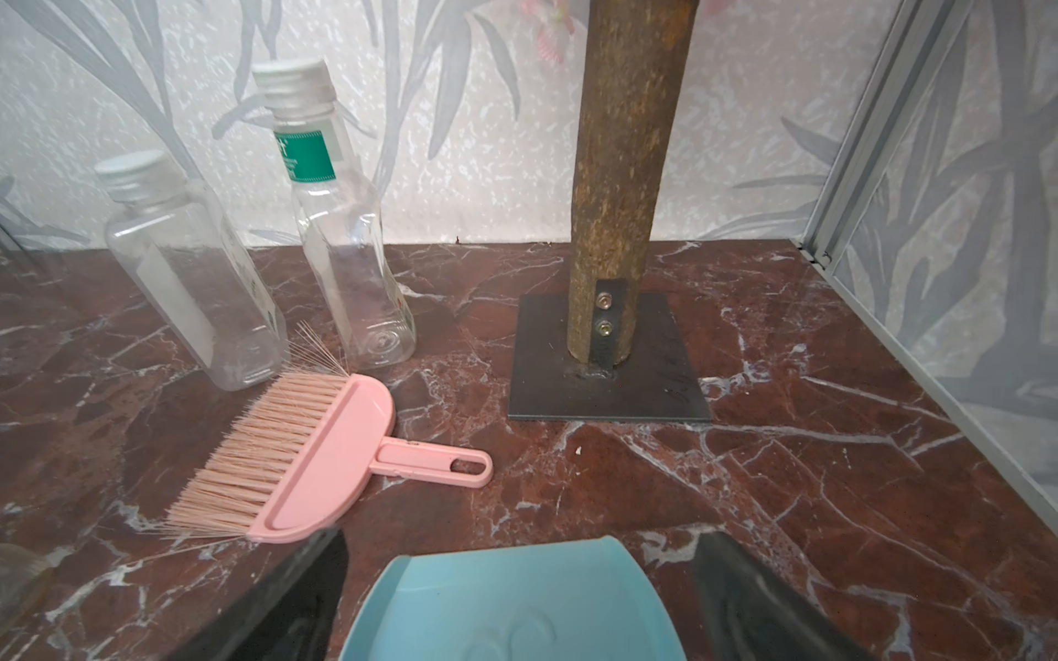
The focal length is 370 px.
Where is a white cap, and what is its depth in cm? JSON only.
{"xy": [292, 81], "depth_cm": 21.0}
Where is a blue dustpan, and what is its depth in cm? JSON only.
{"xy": [563, 600], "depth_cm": 18.6}
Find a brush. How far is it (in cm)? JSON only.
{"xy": [295, 460], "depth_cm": 25.1}
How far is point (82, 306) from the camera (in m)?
0.436
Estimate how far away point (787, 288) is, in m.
0.369
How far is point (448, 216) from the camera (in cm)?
50.7
